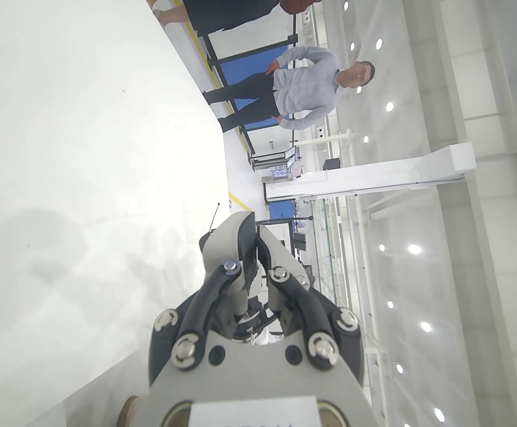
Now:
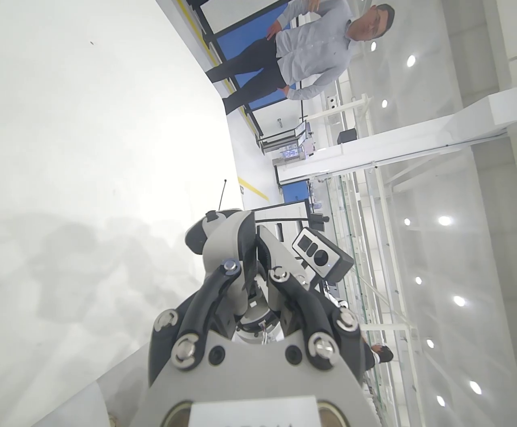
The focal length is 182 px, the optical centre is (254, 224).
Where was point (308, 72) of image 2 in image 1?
[300, 107]
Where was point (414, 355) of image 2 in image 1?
[384, 379]
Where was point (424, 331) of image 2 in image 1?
[394, 355]
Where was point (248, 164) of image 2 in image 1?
[238, 179]
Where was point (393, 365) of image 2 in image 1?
[364, 390]
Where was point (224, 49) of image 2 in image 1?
[226, 75]
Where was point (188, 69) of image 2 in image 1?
[195, 102]
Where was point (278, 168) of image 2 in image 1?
[267, 186]
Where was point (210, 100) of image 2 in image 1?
[210, 129]
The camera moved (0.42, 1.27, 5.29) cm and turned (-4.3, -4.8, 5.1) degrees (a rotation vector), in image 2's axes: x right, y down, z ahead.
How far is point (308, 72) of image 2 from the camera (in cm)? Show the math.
In image 1: (300, 107)
Lens distortion: small
With the camera's turn undone = (300, 107) rotated by (4.3, 4.8, -5.1) degrees = (307, 79)
Disparity in y = 79 - 72 = 7 px, too small to triangulate
Estimated depth ~ 131.4 cm
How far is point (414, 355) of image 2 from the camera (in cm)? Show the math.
In image 1: (384, 379)
Lens distortion: small
With the camera's turn undone = (384, 379) rotated by (4.3, 4.8, -5.1) degrees = (413, 354)
Disparity in x = 413 - 414 = -1 px, too small to triangulate
Estimated depth ~ 373.5 cm
